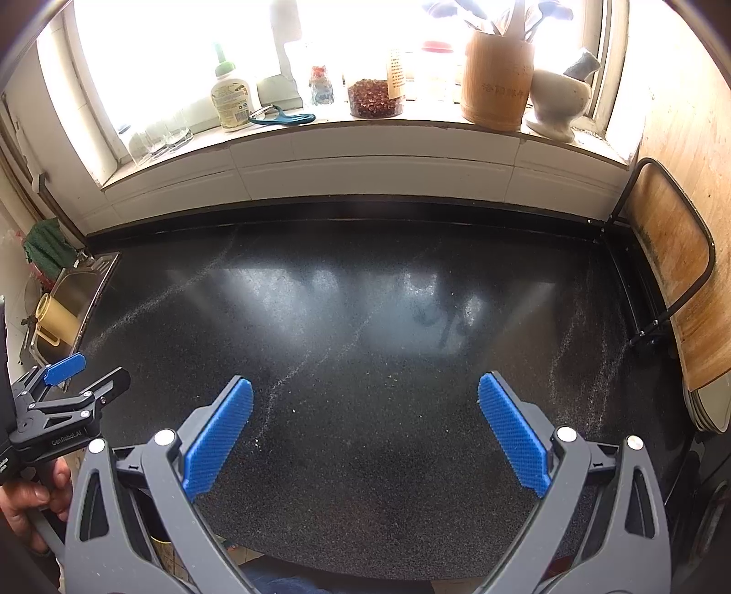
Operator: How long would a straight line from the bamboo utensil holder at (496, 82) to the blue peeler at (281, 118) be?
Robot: 12.3 inches
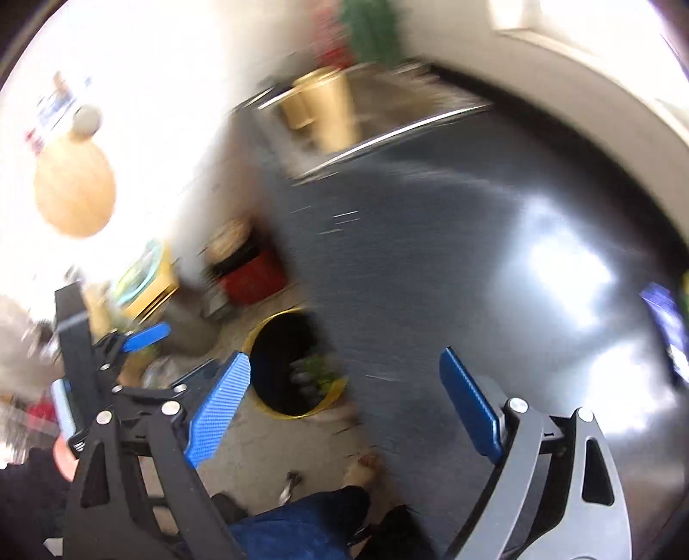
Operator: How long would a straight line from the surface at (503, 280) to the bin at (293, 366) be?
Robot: 25.5 inches
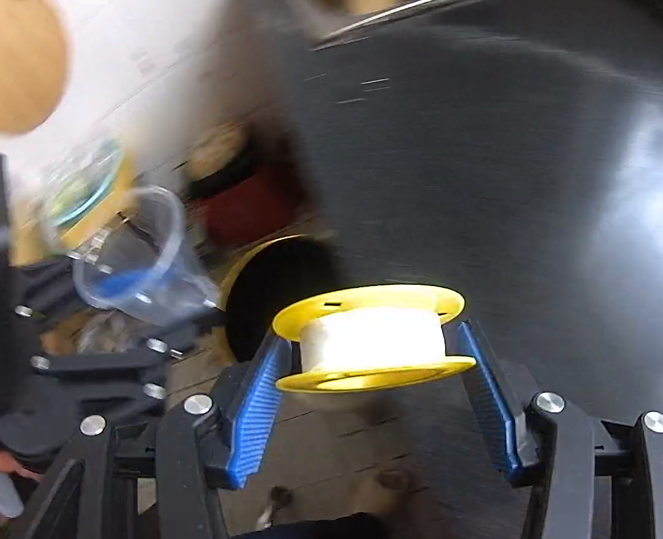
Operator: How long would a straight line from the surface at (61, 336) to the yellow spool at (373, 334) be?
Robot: 61.1 inches
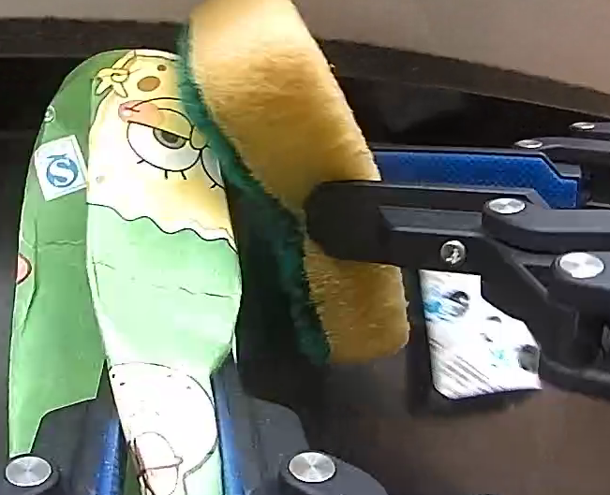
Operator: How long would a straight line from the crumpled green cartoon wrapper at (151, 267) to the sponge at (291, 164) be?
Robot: 1.4 inches
